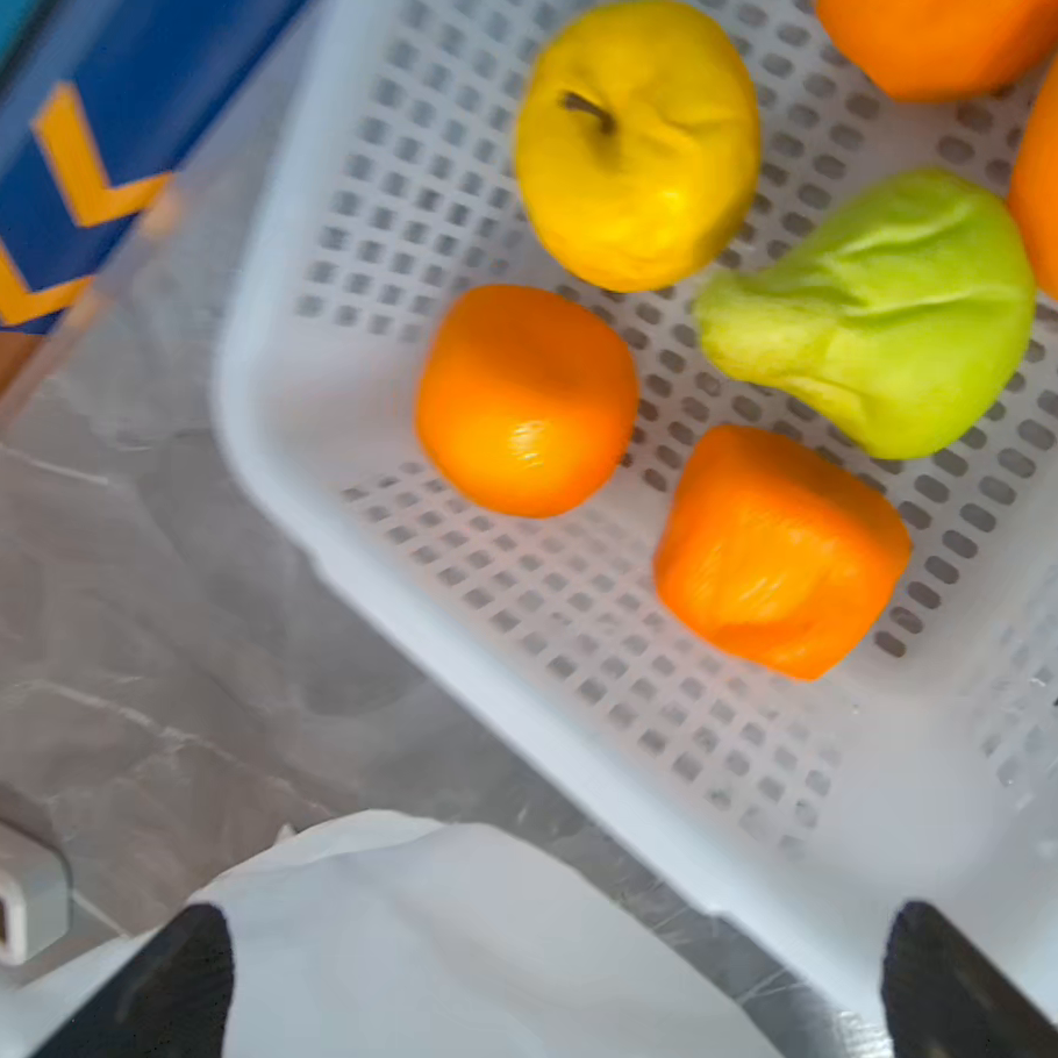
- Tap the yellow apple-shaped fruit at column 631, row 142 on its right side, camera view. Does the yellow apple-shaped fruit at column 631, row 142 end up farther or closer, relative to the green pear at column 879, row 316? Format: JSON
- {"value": "farther"}
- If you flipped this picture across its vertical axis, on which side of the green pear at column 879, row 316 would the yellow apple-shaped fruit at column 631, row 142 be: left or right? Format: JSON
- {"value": "right"}
